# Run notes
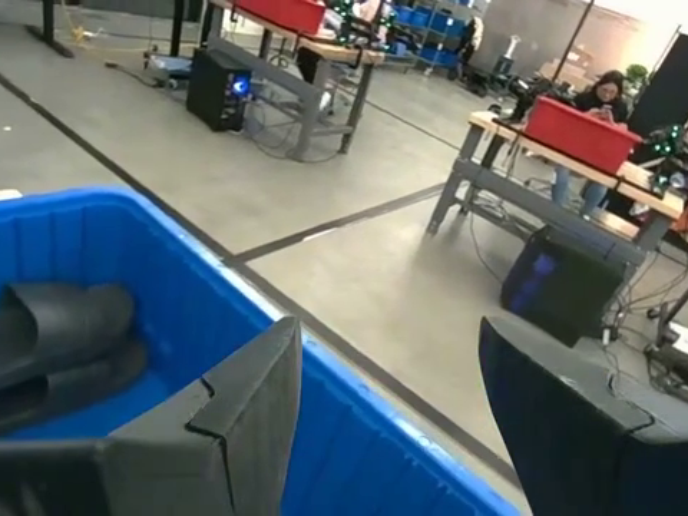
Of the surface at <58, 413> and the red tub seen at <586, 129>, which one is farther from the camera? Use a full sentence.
Checking the red tub seen at <586, 129> against the surface at <58, 413>, the farther from the camera turns out to be the red tub seen at <586, 129>.
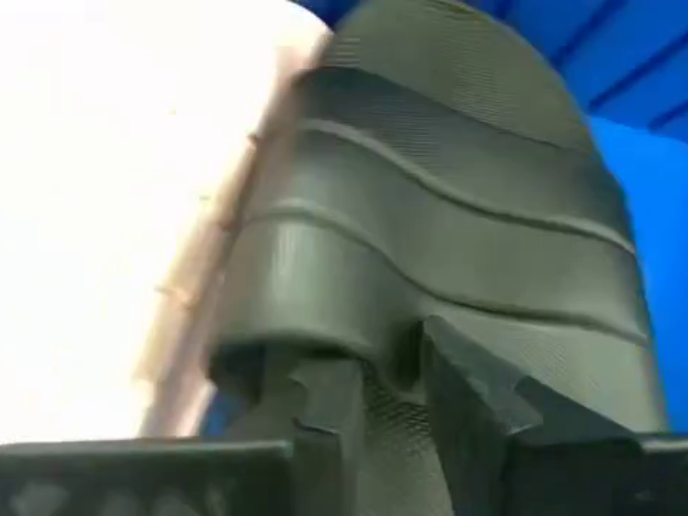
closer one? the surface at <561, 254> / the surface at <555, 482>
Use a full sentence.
Of the surface at <555, 482> and the surface at <561, 254>, the one nearer the lens is the surface at <555, 482>.
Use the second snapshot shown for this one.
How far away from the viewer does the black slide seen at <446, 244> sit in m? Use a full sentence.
The distance between the lens and the black slide seen at <446, 244> is 0.11 metres.
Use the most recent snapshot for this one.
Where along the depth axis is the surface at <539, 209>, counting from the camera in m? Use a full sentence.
Looking through the camera, the surface at <539, 209> is about 0.12 metres away.
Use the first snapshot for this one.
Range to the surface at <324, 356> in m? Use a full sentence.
The distance between the lens and the surface at <324, 356> is 0.42 metres.
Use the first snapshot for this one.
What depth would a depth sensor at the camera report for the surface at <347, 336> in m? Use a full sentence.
The surface at <347, 336> appears at a camera distance of 2.13 metres.
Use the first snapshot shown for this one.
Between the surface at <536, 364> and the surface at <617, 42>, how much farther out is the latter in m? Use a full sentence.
The depth gap between the surface at <536, 364> and the farther surface at <617, 42> is 4.36 metres.
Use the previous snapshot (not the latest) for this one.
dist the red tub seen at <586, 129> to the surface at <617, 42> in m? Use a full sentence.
distance from the red tub seen at <586, 129> to the surface at <617, 42> is roughly 2.82 metres
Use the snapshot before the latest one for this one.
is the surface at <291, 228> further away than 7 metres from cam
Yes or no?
No.
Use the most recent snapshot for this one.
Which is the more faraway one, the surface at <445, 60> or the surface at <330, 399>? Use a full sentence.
Of the surface at <445, 60> and the surface at <330, 399>, the one farther from the camera is the surface at <445, 60>.
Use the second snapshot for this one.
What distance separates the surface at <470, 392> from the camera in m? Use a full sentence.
The camera sees the surface at <470, 392> at a depth of 0.07 metres.
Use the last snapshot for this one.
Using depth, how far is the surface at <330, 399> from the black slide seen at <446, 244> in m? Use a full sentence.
distance from the surface at <330, 399> to the black slide seen at <446, 244> is roughly 0.06 metres
